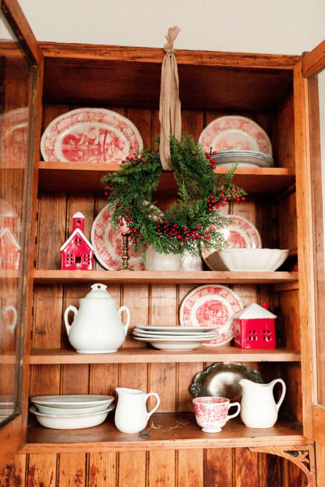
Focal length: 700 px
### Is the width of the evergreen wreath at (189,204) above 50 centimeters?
No

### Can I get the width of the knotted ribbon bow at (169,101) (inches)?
Somewhere near 2.0 inches.

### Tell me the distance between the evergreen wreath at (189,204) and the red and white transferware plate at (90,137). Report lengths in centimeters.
Somewhere around 40.5 centimeters.

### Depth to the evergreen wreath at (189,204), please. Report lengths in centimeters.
Roughly 181.1 centimeters.

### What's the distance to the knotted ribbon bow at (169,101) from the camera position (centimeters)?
Its depth is about 181.2 centimeters.

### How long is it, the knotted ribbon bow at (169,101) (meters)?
around 0.369 meters

